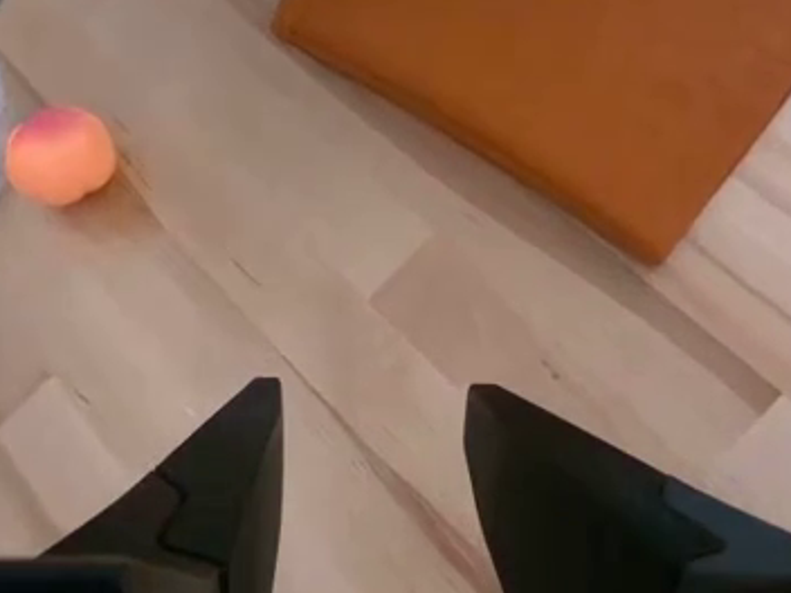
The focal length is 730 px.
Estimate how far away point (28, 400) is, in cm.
36.9
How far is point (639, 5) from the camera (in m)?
0.357
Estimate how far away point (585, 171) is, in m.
0.336
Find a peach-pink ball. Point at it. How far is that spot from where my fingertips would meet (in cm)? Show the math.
Where the fingertips would meet: pixel (368, 414), depth ~ 10.9 cm
Peach-pink ball: pixel (61, 160), depth ~ 35.5 cm
Ahead = object depth - fingertip depth = 35.5 - 10.9 = 24.6 cm
Right of the fingertips ~ -12.5 cm
Down from the fingertips ~ -8.2 cm
Distance = sqrt(ahead**2 + right**2 + down**2) = sqrt(24.6**2 + (-12.5)**2 + (-8.2)**2) = 28.8 cm
